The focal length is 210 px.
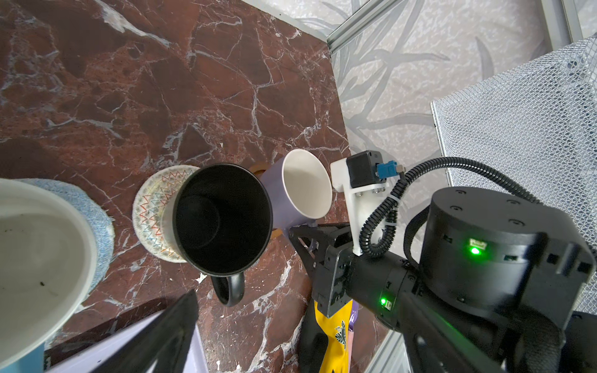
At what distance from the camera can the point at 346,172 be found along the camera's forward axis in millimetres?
209

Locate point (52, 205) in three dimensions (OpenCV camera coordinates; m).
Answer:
(-0.135, 0.010, 0.115)

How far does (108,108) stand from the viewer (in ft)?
0.719

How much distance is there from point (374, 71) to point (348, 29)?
0.123 metres

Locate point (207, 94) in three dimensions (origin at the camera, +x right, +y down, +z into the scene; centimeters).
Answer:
(-12.8, -12.0, 29.6)

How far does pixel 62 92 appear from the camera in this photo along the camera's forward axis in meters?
0.198

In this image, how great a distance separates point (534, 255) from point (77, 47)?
1.297ft

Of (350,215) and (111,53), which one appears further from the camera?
(111,53)

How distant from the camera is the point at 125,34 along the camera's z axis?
0.786ft

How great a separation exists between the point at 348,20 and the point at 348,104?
0.620 feet

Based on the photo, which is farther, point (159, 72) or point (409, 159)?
point (409, 159)

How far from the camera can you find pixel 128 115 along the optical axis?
0.230m

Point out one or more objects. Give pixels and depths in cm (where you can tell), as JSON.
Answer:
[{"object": "glossy black mug", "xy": [222, 219], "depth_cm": 26.2}, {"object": "light-blue coiled-rope coaster", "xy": [95, 222]}, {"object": "white-lined lavender mug", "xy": [292, 190]}]

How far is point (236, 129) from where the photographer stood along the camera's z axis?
32.0 cm

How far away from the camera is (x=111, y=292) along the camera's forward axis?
0.200 metres

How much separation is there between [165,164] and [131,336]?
0.545ft

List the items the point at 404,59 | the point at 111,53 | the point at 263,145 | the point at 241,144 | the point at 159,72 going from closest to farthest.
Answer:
1. the point at 111,53
2. the point at 159,72
3. the point at 241,144
4. the point at 263,145
5. the point at 404,59

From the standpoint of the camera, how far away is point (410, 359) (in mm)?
84
